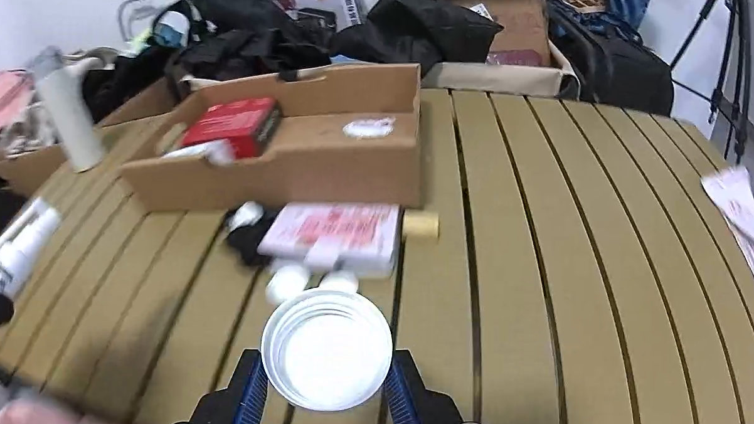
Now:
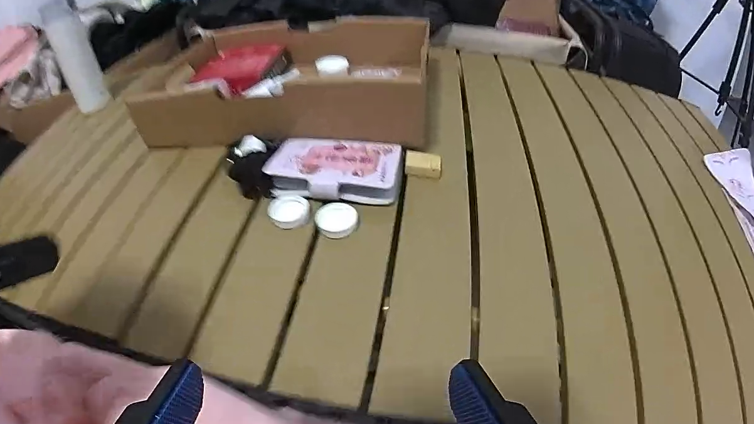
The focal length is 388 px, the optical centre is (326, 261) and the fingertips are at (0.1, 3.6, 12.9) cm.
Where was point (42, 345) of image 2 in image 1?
[58, 423]
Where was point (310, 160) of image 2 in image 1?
[307, 231]
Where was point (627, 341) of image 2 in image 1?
[627, 389]
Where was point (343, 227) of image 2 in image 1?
[344, 300]
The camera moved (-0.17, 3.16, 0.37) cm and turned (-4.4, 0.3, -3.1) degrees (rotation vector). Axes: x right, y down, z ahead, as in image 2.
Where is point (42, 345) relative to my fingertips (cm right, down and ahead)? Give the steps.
Same point in image 1: (58, 423)
Lens distortion: too large to triangulate
Depth ≈ 21.6 cm
Right of the camera ≈ -20.2 cm
Down from the camera ≈ 6.0 cm
From the fingertips = (right, down, depth) - fingertips = (-20.2, 6.0, 21.6) - (0.1, 3.6, 12.9) = (-20.3, 2.4, 8.7) cm
Would closing now pinch that exact spot? no
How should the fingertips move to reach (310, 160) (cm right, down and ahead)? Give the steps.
Same point in image 1: (307, 231)
Lens distortion: small
Corrected for the turn = (307, 231) rotated by (4.4, -0.3, 3.1) degrees = (307, 200)
Parallax in y = 200 - 160 = 40 px
Pixels from centre = 200 - 261 = -61 px
Depth = (focal length × move down - pixels from centre × move ahead) / parallax = (388 × 3.16 - (-61) × 0.37) / 40 = (1226.08 - (-22.57)) / 40 = 1248.65 / 40 = 31.2 cm
Right of the camera ≈ -1.3 cm
Down from the camera ≈ -8.3 cm
From the fingertips = (right, down, depth) - fingertips = (-1.3, -8.3, 31.2) - (0.1, 3.6, 12.9) = (-1.4, -11.9, 18.3) cm
Would closing now pinch that exact spot? no
